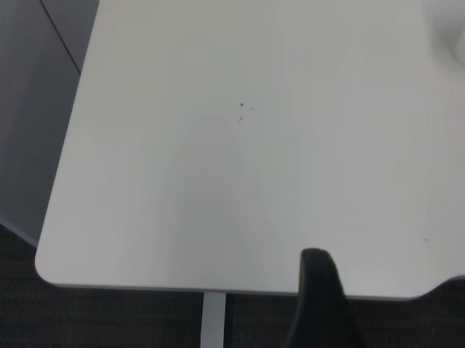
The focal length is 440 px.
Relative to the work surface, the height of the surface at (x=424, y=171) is 0.0 cm.
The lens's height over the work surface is 45.7 cm.
